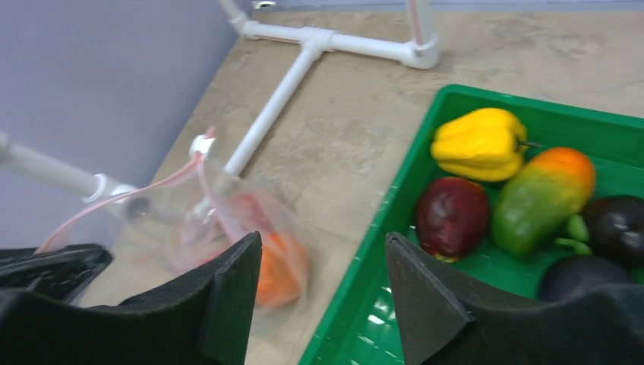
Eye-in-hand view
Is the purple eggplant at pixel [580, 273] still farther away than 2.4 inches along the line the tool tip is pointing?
No.
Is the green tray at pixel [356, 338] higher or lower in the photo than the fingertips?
Lower.
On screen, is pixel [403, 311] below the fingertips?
Yes.
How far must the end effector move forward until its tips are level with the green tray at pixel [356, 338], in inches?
1.7 inches.
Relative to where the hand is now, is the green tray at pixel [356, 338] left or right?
Right.
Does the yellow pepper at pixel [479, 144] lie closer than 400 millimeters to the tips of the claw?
Yes.
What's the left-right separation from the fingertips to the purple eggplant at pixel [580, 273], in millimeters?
Right: 202 millimeters.
